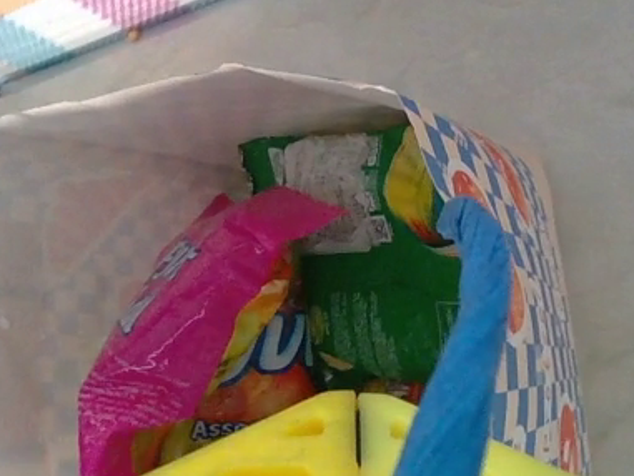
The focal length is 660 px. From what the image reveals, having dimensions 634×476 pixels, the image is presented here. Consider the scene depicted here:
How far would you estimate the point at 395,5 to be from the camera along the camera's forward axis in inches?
20.18

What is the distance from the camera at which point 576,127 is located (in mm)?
421

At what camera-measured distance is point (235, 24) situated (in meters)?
0.604

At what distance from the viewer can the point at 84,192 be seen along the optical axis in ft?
1.038

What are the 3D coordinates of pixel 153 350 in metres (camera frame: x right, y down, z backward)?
(-0.059, 0.040, -0.245)

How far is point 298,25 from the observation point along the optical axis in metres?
0.562

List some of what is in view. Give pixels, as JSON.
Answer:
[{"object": "snacks", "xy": [363, 280]}]

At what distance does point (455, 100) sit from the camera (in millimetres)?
471

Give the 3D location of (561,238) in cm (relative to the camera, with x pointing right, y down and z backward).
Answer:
(15.8, 0.0, -41.5)

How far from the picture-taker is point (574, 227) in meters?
0.412

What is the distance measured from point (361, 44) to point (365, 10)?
1.17 inches

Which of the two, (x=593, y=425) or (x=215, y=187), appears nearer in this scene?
(x=215, y=187)

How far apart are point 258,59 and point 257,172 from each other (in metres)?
0.297

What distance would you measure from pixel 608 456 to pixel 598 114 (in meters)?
0.211

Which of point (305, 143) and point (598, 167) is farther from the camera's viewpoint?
point (598, 167)

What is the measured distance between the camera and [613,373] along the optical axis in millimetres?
388

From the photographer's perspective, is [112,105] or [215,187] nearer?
[112,105]

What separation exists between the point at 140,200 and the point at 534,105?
27.1 cm
